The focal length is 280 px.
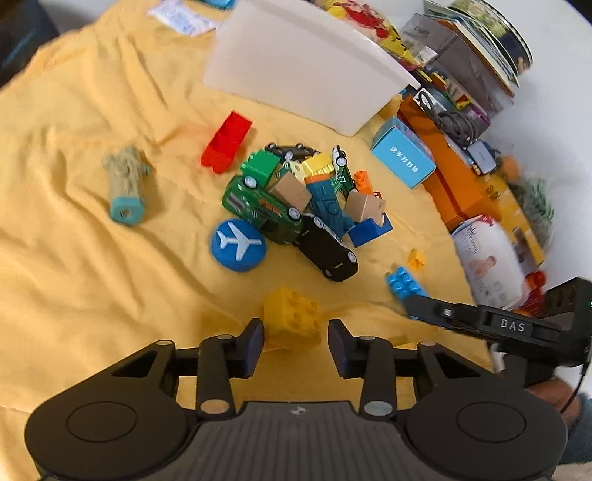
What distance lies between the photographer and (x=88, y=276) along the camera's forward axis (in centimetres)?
11.7

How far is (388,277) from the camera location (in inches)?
10.02

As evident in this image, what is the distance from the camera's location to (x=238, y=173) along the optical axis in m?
0.22

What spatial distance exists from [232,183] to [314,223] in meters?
0.07

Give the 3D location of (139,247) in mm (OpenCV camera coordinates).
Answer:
(-89, -9, 140)

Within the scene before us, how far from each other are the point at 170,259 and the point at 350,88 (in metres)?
0.29

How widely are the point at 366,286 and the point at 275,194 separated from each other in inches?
4.43

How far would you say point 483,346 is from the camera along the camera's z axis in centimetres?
30.5

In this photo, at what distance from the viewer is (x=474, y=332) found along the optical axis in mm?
165

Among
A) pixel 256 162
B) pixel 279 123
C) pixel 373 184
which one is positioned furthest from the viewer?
pixel 373 184

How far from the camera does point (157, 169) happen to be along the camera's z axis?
176 millimetres

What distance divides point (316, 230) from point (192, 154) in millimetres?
117

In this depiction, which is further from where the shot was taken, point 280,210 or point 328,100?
point 328,100

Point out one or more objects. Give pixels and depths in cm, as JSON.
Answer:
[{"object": "yellow brick", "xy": [292, 322], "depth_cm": 14.5}, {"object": "yellow cloth", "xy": [92, 259], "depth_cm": 12.2}, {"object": "red brick", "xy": [225, 142], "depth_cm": 20.0}, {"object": "teal-ended toy", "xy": [126, 185], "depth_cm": 13.6}, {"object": "blue box", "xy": [403, 157], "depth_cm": 38.5}, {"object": "aeroplane disc", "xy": [238, 244], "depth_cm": 17.8}]

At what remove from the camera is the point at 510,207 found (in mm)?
414

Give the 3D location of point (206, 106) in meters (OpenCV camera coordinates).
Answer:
(-0.089, -0.158, 0.235)

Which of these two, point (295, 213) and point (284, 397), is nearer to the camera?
point (284, 397)

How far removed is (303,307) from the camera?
15.6cm
